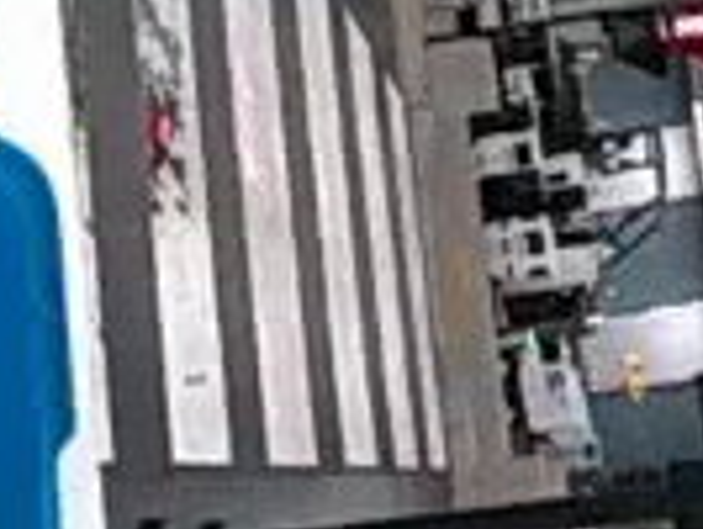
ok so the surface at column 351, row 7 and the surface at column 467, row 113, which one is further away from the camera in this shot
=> surface at column 467, row 113
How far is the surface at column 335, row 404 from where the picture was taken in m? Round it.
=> 4.3
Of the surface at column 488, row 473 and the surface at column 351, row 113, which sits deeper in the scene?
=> surface at column 488, row 473
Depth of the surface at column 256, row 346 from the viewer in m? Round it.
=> 3.5
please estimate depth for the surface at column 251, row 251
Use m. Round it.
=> 3.5
